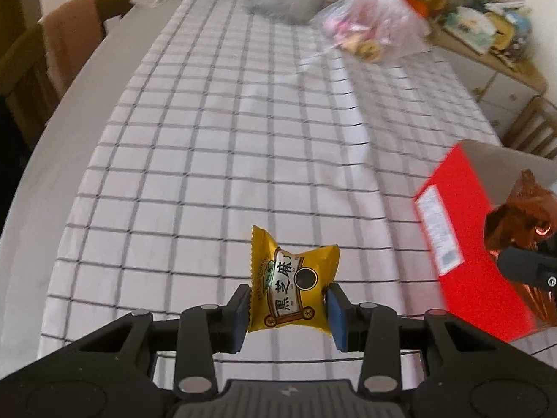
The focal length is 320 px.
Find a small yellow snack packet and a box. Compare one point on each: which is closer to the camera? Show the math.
Small yellow snack packet: at (290, 284), depth ≈ 15.0 cm
Box: at (476, 177), depth ≈ 27.0 cm
Comparison: 15.0 < 27.0
Closer to the camera: small yellow snack packet
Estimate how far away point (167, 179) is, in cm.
32.2
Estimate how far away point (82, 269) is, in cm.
24.9
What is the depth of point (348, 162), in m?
0.389
